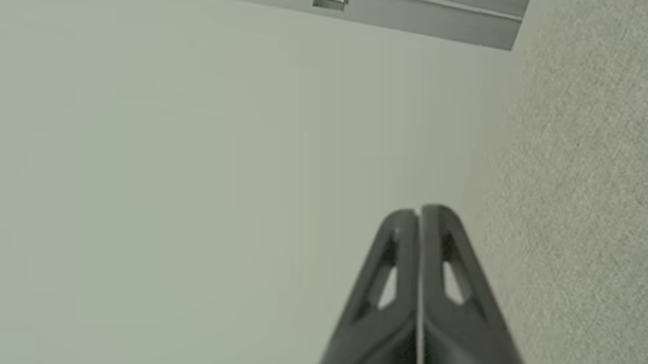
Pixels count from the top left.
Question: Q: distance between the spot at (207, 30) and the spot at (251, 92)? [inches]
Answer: 3.6 inches

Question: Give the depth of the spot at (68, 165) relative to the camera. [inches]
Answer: 34.0 inches

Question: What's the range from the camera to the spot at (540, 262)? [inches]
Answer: 12.1 inches

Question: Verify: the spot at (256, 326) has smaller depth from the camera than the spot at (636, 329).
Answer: No

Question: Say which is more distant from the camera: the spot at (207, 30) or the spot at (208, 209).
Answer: The spot at (208, 209)

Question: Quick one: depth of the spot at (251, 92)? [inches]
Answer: 31.1 inches

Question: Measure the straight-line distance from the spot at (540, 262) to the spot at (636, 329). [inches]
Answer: 3.4 inches

